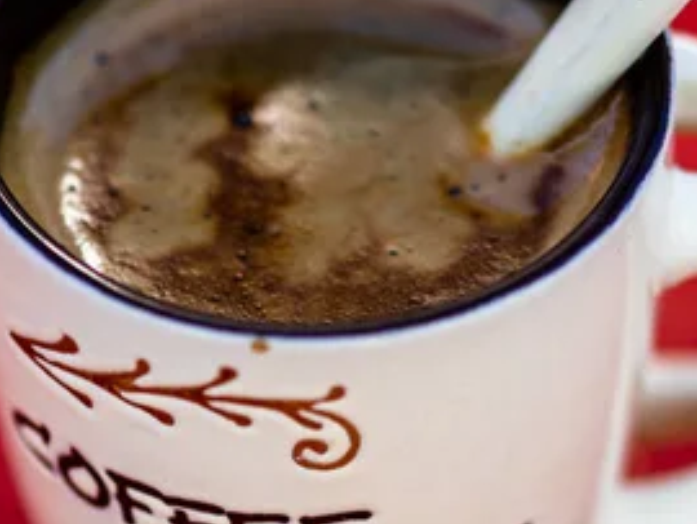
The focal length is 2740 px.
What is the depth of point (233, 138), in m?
0.337
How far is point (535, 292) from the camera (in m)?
0.291
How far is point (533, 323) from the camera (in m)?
0.294
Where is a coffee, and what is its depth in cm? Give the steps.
Pixel: (295, 132)
Edge pixels: (6, 122), (626, 138)
Size in the image = √((626 - 6)² + (138 - 122)²) = 620 px
True size ≈ 7.6 cm
Depth = focal length · true size / size in the image = 2740 · 7.6 / 620 = 33.6 cm
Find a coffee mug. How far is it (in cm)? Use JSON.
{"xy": [434, 424], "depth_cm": 29.8}
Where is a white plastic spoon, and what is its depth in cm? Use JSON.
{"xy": [618, 6], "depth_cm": 30.2}
